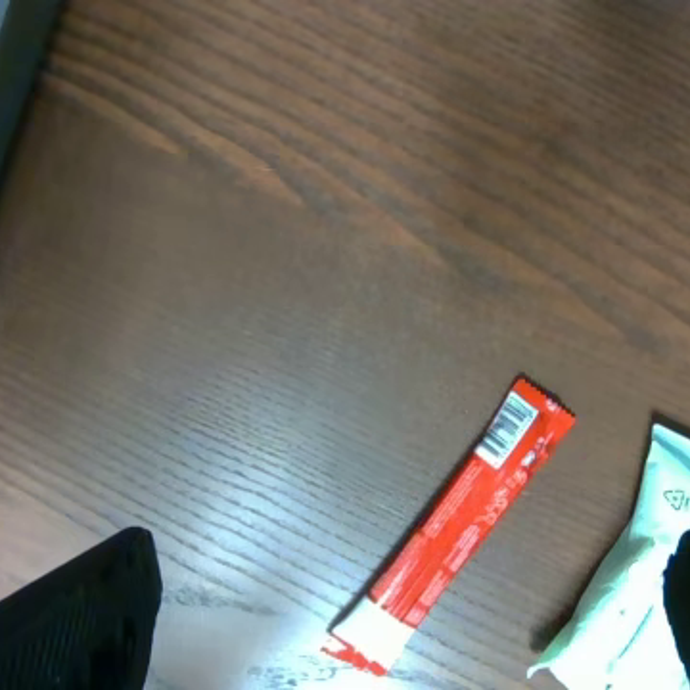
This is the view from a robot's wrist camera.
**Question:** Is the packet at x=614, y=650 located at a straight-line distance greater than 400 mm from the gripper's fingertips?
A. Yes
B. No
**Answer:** B

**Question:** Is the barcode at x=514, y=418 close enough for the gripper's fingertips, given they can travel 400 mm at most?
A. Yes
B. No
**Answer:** A

